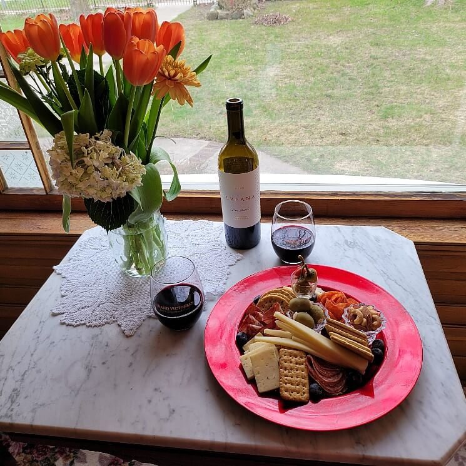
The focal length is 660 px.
Jaw opening for the wine bottle? [inches] No need to be exact.
3 inches
Which one's nearer, the lace doily or the red plate?
A: the red plate
B: the lace doily
A
Along its longest axis, how long is the wine bottle?
A: 11 inches
B: 23 inches
A
Grasp planning: width of the glass vase?
A: 4 inches
B: 2 inches
A
Would the small glass cup at x=176, y=293 go between two walls 6 inches apart?
A: Yes
B: No
A
Measure the width of the red plate from the image.
A: 8 inches
B: 5 inches
C: 13 inches
D: 3 inches
C
